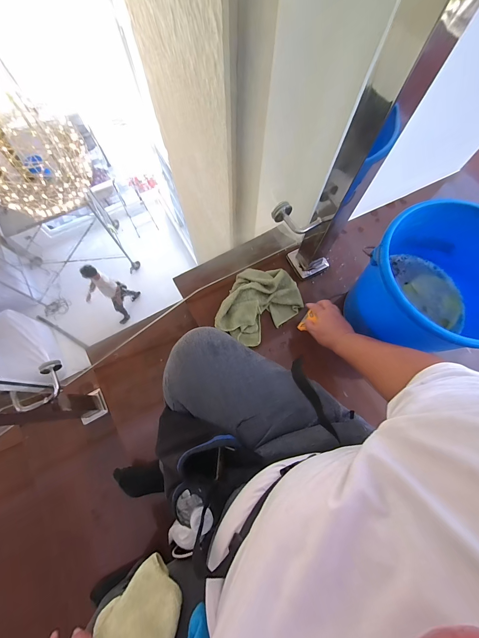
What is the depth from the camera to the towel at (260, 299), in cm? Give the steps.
Edge pixels: (216, 328), (286, 272)
Physical span across the line of sight ≈ 21.8 cm
Span in pixels = √((286 - 216)² + (328 - 272)²) = 90 px
Focal length ≈ 260 px
Distance from the camera = focal length · physical span / span in pixels = 260 · 21.8 / 90 = 63.0 cm
